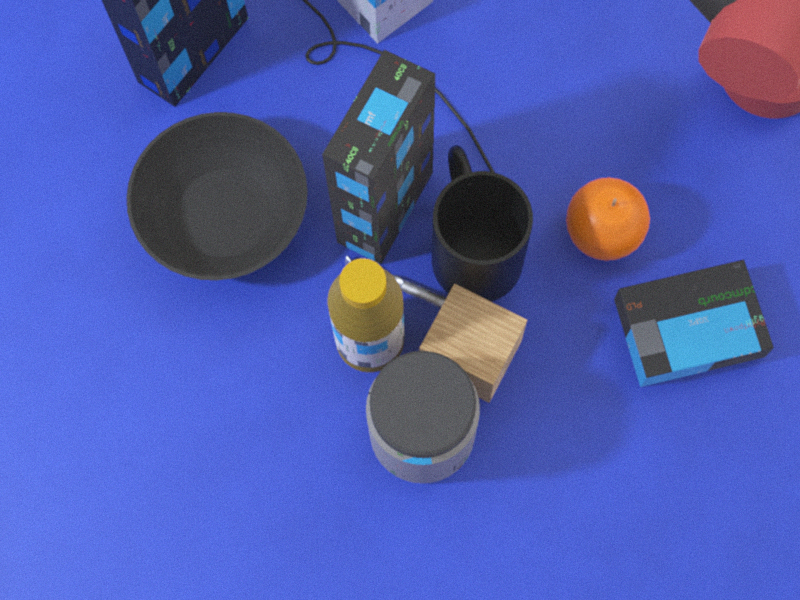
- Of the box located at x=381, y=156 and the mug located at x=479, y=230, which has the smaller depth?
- The box
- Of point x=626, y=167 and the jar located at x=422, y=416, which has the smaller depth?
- The jar located at x=422, y=416
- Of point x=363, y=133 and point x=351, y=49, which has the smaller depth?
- Point x=363, y=133
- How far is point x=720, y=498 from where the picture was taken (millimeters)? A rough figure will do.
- 938 mm
